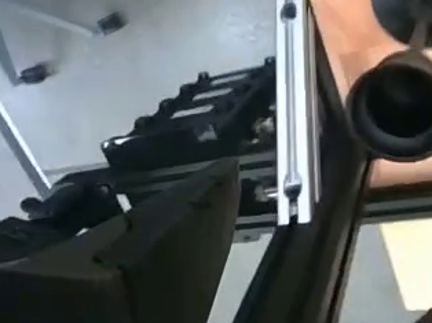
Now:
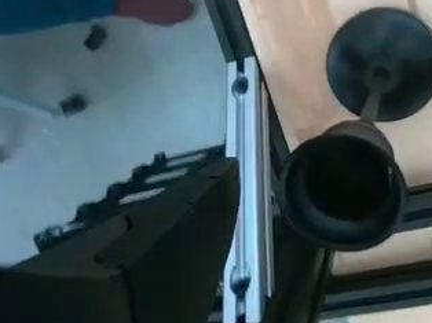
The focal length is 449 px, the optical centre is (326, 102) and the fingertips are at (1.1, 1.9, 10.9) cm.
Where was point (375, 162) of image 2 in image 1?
[428, 88]
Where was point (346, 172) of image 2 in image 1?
[402, 98]
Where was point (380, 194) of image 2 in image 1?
[431, 116]
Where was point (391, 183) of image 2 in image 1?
out of view
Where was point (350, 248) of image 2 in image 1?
[402, 159]
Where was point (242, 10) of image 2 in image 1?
out of view
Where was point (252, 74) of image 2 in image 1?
[300, 0]
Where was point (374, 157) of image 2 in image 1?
[428, 83]
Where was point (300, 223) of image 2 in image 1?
[361, 137]
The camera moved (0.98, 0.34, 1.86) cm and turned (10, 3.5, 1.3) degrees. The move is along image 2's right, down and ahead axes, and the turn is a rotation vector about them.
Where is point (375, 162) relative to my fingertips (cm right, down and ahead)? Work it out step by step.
Same point in image 1: (428, 88)
Lens distortion: small
Without the rotation = (428, 88) rotated by (-10, -3.5, -1.3) degrees = (401, 165)
Disparity in x = 401 - 375 = 26 px
Pixels from centre = 401 - 326 = 75 px
Depth = (focal length · move right - pixels from centre · move ahead) / disparity = (449 · 0.98 - 75 · 1.86) / 26 = (440.02 - 139.5) / 26 = 300.52 / 26 = 11.6 cm
Right of the camera = (x - centre x) · depth / focal length = (375 - 326) · 11.6 / 449 = 1.3 cm
Down from the camera = (y - centre y) · depth / focal length = (162 - 102) · 11.6 / 449 = 1.6 cm
Offset = (right, down, depth) - fingertips = (1.3, 1.6, 11.6) - (1.1, 1.9, 10.9) = (0.2, -0.3, 0.7) cm
If I closed now, would that point be between the fingertips? maybe
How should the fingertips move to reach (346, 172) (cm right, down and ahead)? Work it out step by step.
Same point in image 1: (402, 98)
Lens distortion: small
Without the rotation = (402, 98) rotated by (-10, -3.5, -1.3) degrees = (376, 175)
Disparity in x = 376 - 346 = 30 px
Pixels from centre = 376 - 326 = 50 px
Depth = (focal length · move right - pixels from centre · move ahead) / disparity = (449 · 0.98 - 50 · 1.86) / 30 = (440.02 - 93) / 30 = 347.02 / 30 = 11.6 cm
Right of the camera = (x - centre x) · depth / focal length = (346 - 326) · 11.6 / 449 = 0.5 cm
Down from the camera = (y - centre y) · depth / focal length = (172 - 102) · 11.6 / 449 = 1.8 cm
Offset = (right, down, depth) - fingertips = (0.5, 1.8, 11.6) - (1.1, 1.9, 10.9) = (-0.6, -0.1, 0.7) cm
If I closed now, would that point be between the fingertips? maybe
